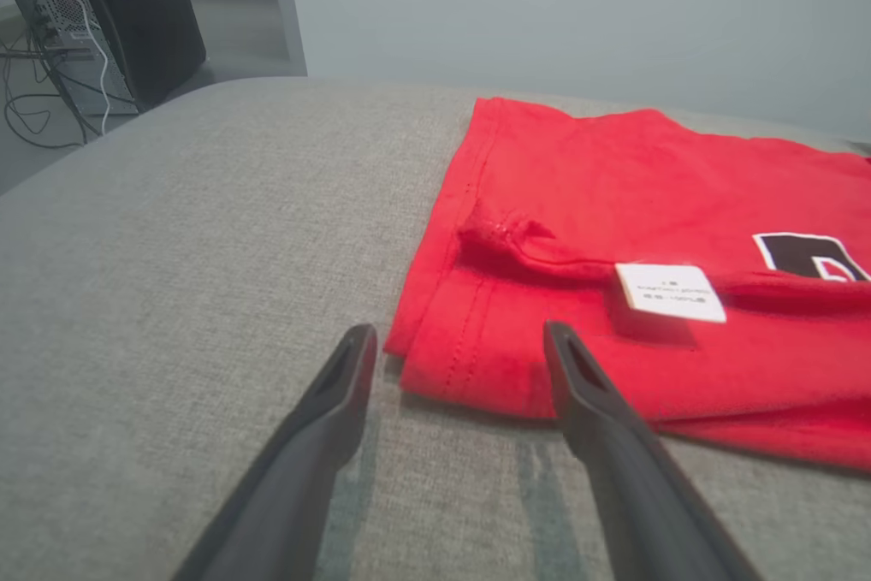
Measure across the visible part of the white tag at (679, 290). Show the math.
Physical size ≈ 2.7 cm
Edges: (622, 284), (716, 295)
Size in the image = sqrt((716 - 622)^2 + (295 - 284)^2) = 95 px
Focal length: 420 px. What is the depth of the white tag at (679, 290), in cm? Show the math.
Depth = focal length * physical size / size in the image = 420 * 2.7 / 95 = 11.9 cm
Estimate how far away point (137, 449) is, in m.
0.122
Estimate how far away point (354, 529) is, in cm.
10.8
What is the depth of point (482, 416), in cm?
12.9
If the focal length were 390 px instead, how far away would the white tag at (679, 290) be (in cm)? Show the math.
Depth = focal length * physical size / size in the image = 390 * 2.7 / 95 = 11.1 cm
